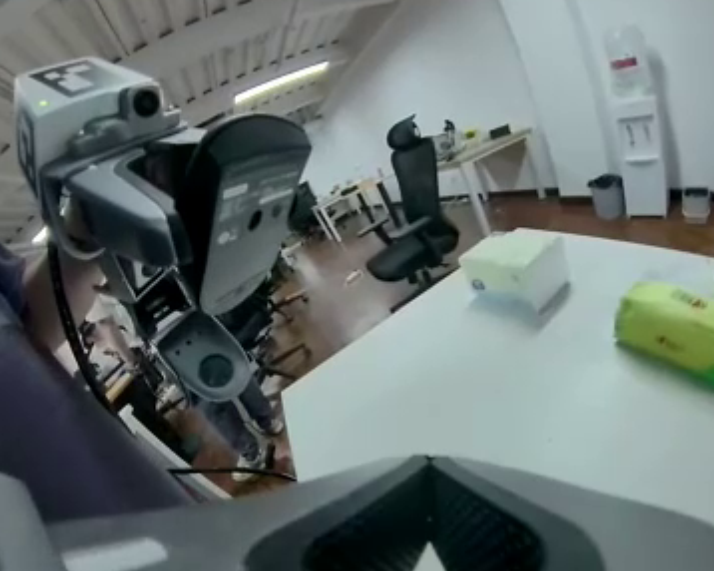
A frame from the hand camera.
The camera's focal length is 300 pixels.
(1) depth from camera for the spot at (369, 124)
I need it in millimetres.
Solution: ~4718mm
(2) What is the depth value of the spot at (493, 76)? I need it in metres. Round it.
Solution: ~2.51m
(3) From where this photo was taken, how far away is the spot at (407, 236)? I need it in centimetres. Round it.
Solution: ~183cm
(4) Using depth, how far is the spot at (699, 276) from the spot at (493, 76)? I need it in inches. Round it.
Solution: ~129in
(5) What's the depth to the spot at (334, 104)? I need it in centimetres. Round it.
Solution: ~531cm
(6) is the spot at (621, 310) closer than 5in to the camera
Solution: no
